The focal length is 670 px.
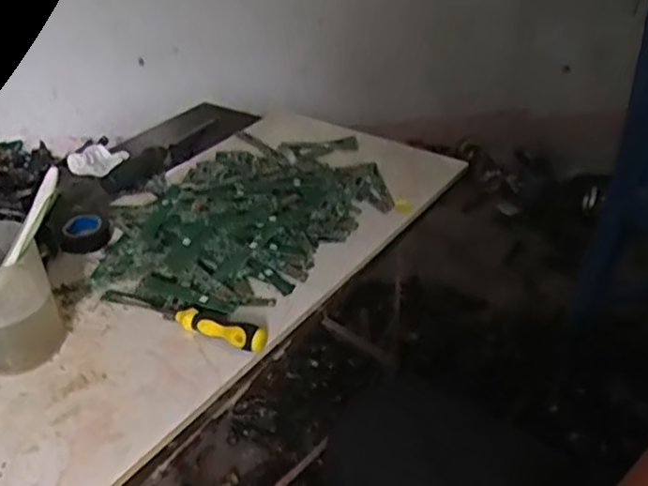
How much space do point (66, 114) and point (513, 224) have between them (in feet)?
3.123

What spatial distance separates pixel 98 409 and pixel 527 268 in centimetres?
84.3

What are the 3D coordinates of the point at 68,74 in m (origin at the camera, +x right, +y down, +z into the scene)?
(-0.530, -0.350, 1.396)

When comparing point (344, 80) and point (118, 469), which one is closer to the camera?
point (118, 469)

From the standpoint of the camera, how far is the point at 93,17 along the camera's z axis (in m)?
1.345

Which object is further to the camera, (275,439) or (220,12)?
(220,12)

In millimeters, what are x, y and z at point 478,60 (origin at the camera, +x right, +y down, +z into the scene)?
(286, -337, 1241)

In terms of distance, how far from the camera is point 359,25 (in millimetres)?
1324

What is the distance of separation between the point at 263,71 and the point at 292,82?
0.220ft

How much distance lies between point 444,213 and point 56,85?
2.775 ft

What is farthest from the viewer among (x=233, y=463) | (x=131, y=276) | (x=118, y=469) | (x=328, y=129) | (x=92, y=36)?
(x=92, y=36)

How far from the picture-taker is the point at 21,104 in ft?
4.678

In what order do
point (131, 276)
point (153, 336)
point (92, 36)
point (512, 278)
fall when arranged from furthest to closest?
point (92, 36)
point (512, 278)
point (131, 276)
point (153, 336)

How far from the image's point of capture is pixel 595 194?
1.139m

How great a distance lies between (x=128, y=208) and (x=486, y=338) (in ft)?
1.659

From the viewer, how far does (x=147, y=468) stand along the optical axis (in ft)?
1.541

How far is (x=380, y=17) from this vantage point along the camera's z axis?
1.288 m

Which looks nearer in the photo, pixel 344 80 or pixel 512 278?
pixel 512 278

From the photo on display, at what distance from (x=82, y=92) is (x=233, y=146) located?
0.752 meters

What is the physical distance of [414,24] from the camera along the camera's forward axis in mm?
1251

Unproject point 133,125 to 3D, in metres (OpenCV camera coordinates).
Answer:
(-0.411, -0.254, 1.448)

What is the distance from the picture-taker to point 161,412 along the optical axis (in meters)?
0.501

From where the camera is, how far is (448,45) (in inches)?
48.74
